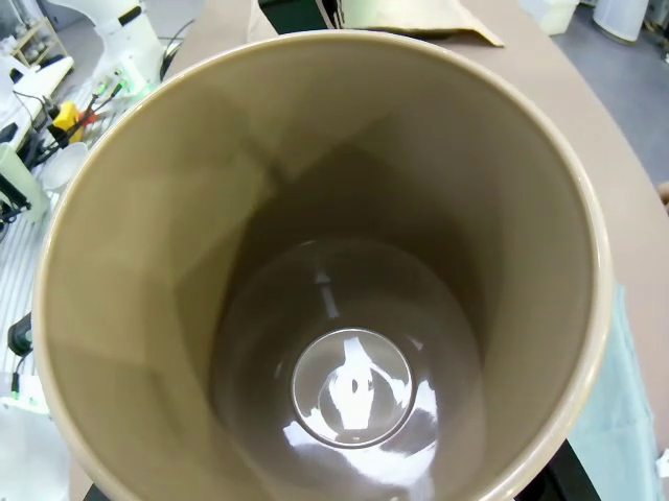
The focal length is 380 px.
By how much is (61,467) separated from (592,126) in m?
0.772

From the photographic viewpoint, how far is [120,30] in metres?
0.585

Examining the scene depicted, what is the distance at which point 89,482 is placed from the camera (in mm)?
224

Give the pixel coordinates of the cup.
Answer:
(336, 271)

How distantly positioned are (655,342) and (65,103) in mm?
1039

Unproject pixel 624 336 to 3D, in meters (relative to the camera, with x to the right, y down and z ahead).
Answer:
(0.226, 0.062, 0.236)

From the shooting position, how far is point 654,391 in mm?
210

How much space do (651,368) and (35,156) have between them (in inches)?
41.13

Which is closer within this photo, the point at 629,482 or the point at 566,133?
the point at 629,482

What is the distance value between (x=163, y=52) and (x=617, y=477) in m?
0.995

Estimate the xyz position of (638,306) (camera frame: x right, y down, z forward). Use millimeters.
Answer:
(251, 40, 247)

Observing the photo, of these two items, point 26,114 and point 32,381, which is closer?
point 32,381

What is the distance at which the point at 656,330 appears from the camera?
0.234 meters

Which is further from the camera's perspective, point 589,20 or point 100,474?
point 589,20

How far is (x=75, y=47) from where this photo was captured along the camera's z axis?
2.709m

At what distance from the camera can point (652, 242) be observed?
0.271 meters

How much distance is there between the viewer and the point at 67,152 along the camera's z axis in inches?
23.18

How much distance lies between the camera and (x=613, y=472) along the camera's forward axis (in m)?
0.180
